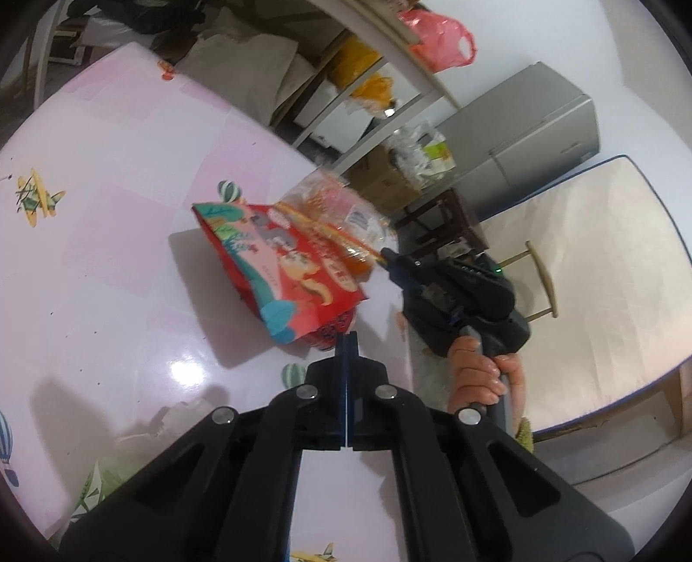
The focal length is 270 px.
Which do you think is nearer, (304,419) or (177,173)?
(304,419)

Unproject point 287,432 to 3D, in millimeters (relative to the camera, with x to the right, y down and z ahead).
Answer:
(-16, 42, 63)

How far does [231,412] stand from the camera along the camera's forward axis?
0.227 feet

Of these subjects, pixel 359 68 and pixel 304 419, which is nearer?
pixel 304 419

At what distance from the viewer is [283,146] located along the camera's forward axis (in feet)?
1.253

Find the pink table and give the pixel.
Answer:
(107, 241)

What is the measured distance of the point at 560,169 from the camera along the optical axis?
134.6cm

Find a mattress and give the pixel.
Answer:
(607, 276)

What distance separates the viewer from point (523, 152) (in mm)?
1293

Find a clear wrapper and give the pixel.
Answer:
(341, 215)

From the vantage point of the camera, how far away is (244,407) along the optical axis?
19.9 cm

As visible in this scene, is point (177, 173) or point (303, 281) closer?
point (303, 281)

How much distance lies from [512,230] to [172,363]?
191.4 cm

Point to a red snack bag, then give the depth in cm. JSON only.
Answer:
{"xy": [285, 267], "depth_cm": 20.1}

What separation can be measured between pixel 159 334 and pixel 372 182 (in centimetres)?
132.9

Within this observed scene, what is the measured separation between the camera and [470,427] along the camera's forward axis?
0.062 metres

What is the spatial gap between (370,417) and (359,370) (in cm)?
2.3

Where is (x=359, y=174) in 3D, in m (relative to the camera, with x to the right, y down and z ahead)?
(0.077, -0.599, 1.429)

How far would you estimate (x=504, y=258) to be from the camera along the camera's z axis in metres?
1.539

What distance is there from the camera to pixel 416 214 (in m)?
1.541

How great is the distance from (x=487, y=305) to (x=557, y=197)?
181.7cm
